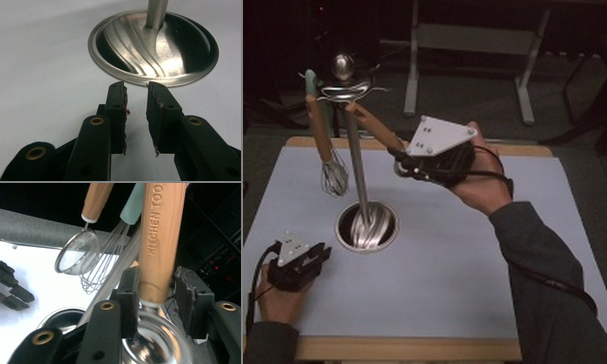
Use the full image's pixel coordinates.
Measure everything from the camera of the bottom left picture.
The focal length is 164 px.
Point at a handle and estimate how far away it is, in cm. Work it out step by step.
Position in the image: (159, 239)
Opposite edges: (141, 239), (177, 244)
Size in pixels = sqrt((177 - 141)^2 + (244 - 239)^2) = 36 px
Physical size ≈ 2.1 cm
Depth = focal length * physical size / size in pixels = 164 * 2.1 / 36 = 9.6 cm
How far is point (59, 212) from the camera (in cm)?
124.0
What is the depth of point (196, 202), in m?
1.30
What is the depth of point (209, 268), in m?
1.84
